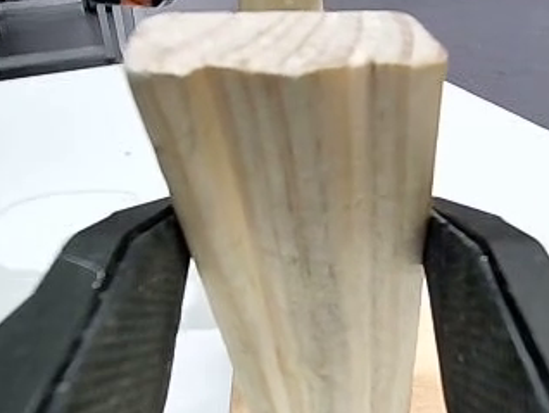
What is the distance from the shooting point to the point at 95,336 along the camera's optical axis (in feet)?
0.207

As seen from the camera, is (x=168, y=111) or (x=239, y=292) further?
(x=239, y=292)

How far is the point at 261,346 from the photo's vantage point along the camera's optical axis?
0.111 meters

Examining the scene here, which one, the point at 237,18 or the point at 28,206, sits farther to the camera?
the point at 28,206

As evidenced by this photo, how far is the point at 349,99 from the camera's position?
75 millimetres

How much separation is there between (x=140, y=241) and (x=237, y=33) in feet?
0.115

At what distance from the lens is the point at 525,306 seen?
0.061 metres

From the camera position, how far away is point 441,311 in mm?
85

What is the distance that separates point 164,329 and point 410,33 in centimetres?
6.0

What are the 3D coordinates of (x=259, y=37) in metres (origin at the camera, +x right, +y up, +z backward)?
(-0.002, 0.026, -0.081)

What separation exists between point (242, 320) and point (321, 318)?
1.6 cm

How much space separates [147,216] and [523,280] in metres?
0.056

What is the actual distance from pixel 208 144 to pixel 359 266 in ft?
0.117

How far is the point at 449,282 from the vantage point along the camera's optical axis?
8.2cm

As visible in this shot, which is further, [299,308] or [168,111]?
[299,308]

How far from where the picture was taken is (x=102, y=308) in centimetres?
6.6

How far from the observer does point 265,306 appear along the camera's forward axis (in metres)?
0.102

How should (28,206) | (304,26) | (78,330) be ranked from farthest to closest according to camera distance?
(28,206)
(304,26)
(78,330)

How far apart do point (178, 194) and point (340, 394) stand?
6.2 centimetres

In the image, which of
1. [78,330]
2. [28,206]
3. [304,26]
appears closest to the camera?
[78,330]

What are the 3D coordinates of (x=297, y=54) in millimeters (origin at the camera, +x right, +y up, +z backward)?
(3, 22, -76)

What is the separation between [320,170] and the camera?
82 mm

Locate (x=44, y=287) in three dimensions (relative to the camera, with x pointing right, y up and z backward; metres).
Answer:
(-0.028, -0.010, -0.067)
